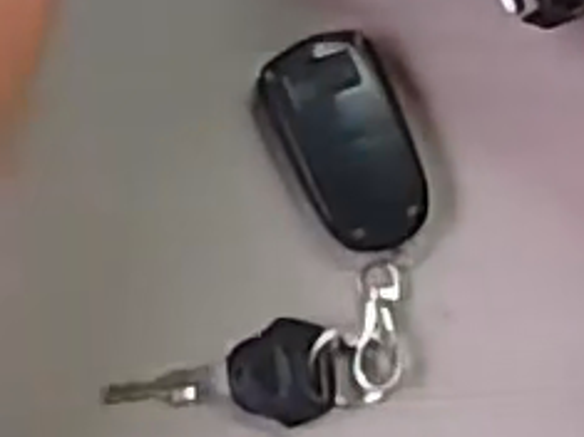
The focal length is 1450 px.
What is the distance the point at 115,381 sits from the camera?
0.385 metres

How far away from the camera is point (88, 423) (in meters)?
0.384

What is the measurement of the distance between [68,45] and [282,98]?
5.6cm

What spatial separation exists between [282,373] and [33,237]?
0.239ft

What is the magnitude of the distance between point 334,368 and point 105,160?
0.265 feet

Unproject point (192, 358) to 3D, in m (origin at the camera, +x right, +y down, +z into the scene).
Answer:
(-0.026, 0.037, 0.386)

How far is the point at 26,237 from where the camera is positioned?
382 mm

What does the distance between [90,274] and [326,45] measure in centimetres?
8.6

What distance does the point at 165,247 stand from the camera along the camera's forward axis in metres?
0.388

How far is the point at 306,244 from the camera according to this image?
39.0 cm

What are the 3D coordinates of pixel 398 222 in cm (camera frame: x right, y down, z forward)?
(2.8, 0.1, 38.0)

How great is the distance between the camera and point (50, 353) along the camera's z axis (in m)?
0.383

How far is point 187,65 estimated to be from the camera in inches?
15.29

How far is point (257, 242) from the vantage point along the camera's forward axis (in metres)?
0.389

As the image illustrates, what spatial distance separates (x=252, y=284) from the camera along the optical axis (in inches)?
15.32

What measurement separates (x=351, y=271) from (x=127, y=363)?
64 mm

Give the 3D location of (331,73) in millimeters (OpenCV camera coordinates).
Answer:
(10, -38, 381)

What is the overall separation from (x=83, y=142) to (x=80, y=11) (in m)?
0.034
